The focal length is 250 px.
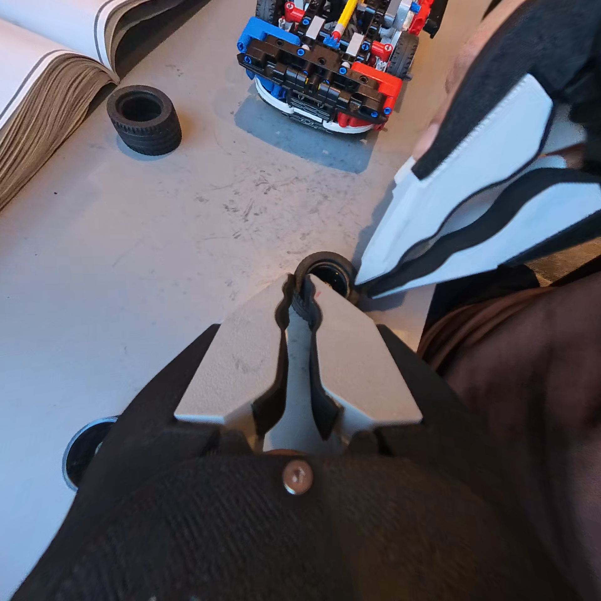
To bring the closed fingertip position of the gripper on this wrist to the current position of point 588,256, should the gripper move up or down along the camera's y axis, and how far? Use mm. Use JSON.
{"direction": "up", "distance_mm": 178}

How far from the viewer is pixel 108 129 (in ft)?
0.630

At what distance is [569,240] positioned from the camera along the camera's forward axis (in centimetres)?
11.1

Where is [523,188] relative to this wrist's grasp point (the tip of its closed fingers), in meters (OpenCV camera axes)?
(0.093, -0.031, -0.047)

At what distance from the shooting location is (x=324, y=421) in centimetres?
7.5

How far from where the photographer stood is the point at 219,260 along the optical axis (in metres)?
0.173

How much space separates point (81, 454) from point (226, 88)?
28.3cm

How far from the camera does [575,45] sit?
7.5 cm

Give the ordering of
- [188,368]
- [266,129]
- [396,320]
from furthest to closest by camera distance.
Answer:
[266,129], [396,320], [188,368]

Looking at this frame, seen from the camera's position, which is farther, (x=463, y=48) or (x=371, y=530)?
(x=463, y=48)

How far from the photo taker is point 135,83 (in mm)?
211

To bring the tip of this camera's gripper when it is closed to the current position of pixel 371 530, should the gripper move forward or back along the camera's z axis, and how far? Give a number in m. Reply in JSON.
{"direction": "back", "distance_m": 0.109}

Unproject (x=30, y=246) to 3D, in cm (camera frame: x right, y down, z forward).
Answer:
(-16.8, -3.4, 15.6)

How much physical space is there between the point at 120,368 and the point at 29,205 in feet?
0.416

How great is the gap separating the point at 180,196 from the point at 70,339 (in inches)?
4.51

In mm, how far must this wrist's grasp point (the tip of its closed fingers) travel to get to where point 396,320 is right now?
78

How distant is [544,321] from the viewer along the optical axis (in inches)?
6.84

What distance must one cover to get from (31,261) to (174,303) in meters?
0.088

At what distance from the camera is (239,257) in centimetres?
17.6

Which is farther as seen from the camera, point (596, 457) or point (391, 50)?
point (391, 50)

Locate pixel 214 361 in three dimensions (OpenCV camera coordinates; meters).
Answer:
(-0.027, 0.019, 0.080)

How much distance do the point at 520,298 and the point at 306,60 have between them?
253mm

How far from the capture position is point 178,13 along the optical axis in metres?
0.246

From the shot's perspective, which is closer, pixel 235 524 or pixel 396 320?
pixel 235 524

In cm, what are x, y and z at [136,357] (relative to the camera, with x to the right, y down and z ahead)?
(-9.5, 3.3, 14.6)

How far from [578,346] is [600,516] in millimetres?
85

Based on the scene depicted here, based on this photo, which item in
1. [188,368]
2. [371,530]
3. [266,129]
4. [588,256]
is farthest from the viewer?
[588,256]
